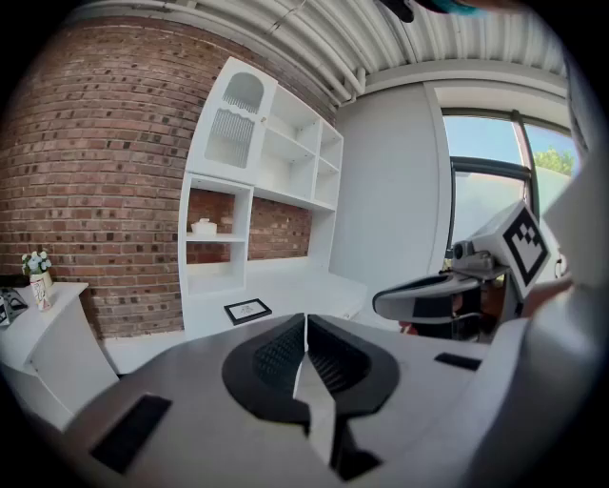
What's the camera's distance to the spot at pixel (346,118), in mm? Around 1459 millimetres.
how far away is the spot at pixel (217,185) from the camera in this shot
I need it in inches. Around 22.2 inches.
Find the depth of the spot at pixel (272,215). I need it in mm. Around 1093 millimetres.
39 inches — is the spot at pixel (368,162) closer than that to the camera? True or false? False.
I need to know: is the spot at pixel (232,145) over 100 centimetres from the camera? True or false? False.
